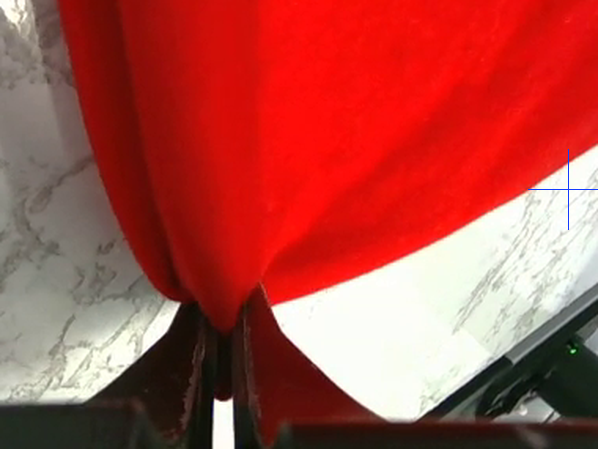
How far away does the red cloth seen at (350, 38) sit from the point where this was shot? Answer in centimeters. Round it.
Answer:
roughly 13 centimeters
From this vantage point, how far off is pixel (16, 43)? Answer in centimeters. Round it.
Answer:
roughly 8 centimeters
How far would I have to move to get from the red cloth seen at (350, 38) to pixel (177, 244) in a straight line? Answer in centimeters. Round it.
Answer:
roughly 6 centimeters
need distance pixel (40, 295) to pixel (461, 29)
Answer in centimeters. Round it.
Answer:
roughly 11 centimeters
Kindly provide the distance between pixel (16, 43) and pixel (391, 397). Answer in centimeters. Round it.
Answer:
roughly 30 centimeters
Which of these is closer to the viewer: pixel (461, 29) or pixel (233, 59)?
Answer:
pixel (233, 59)
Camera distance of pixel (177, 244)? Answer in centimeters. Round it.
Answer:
roughly 12 centimeters
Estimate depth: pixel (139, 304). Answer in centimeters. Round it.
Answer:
roughly 14 centimeters
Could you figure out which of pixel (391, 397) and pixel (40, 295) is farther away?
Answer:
pixel (391, 397)
